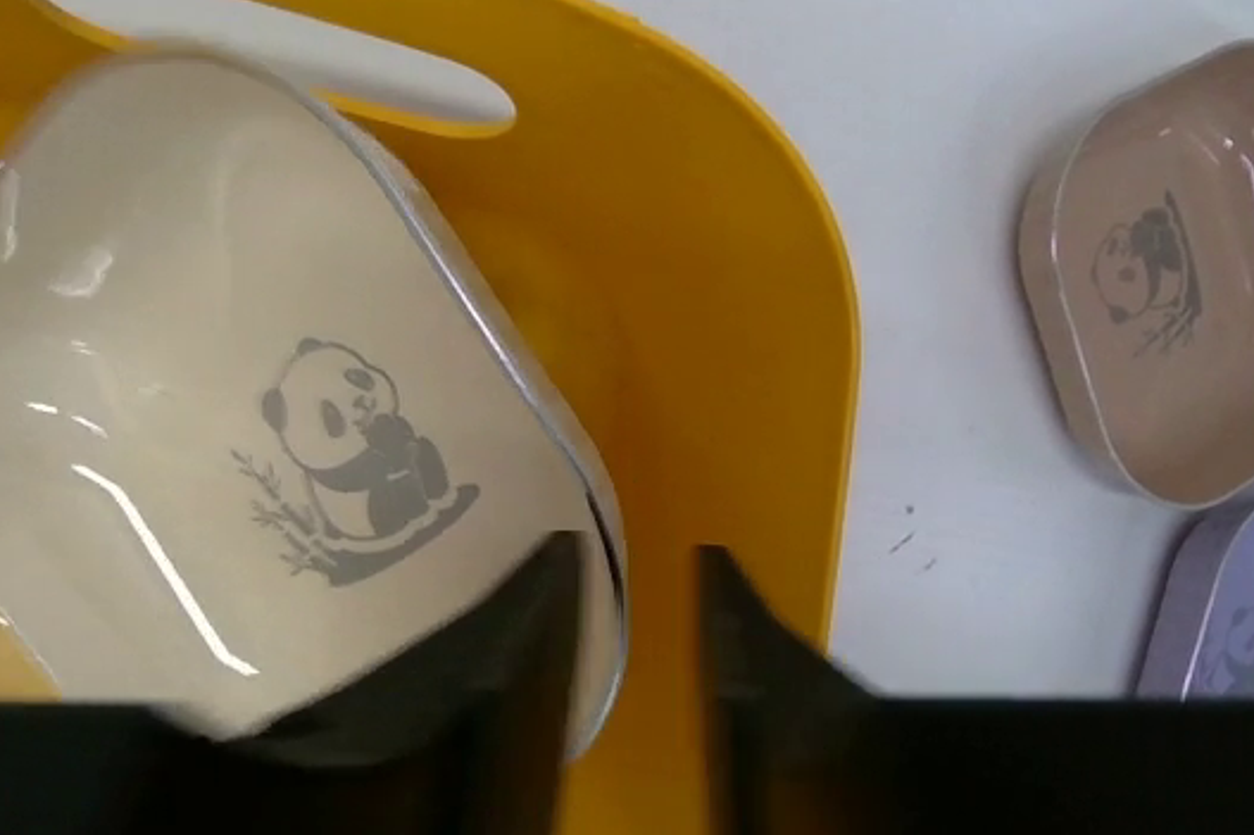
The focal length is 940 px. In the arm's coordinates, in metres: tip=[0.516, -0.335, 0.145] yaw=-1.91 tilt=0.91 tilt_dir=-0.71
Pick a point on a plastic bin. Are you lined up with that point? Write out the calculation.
Plastic bin: at (648, 224)
Going straight down, the gripper lands at: (496, 501)
Offset right in the image ≈ 0.023 m
Offset up in the image ≈ 0.063 m
Image right, in the arm's axes = (cos(yaw), sin(yaw)) = (cos(-1.91), sin(-1.91)) = (-0.333, -0.943)
Image up, in the arm's axes = (-sin(yaw), cos(yaw)) = (0.943, -0.333)
Move = offset right × image right + offset up × image up = 0.023 × (-0.333, -0.943) + 0.063 × (0.943, -0.333) = (0.052, -0.043) m
Target = tip + move = (0.516, -0.335) + (0.052, -0.043) = (0.568, -0.378) m
Distance to move = √(0.052² + (-0.043)²) = 0.067 m
Lined up (within 0.02 m)? 0.067 ≥ 0.02, so no
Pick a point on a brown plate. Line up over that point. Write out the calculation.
Brown plate: at (1198, 272)
Going straight down, the gripper lands at: (496, 501)
Offset right in the image ≈ 0.277 m
Offset up in the image ≈ 0.075 m
Image right, in the arm's axes = (cos(yaw), sin(yaw)) = (cos(-1.91), sin(-1.91)) = (-0.333, -0.943)
Image up, in the arm's axes = (-sin(yaw), cos(yaw)) = (0.943, -0.333)
Move = offset right × image right + offset up × image up = 0.277 × (-0.333, -0.943) + 0.075 × (0.943, -0.333) = (-0.022, -0.286) m
Target = tip + move = (0.516, -0.335) + (-0.022, -0.286) = (0.494, -0.621) m
Distance to move = √((-0.022)² + (-0.286)²) = 0.287 m
Lined up before moving (within 0.02 m)? 0.287 ≥ 0.02, so no
